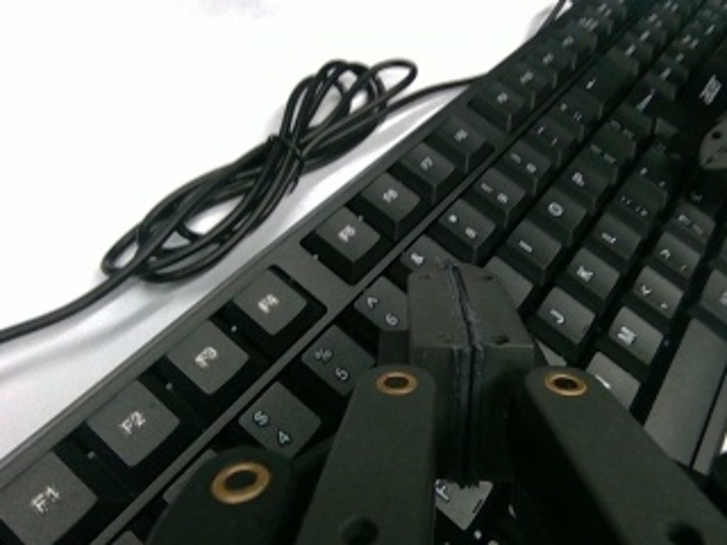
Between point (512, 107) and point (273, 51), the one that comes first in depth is point (512, 107).
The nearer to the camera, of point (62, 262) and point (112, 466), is point (112, 466).
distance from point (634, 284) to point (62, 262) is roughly 16.7 cm
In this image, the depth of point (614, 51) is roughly 20.5 cm.
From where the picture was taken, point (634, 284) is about 14.3 cm away.
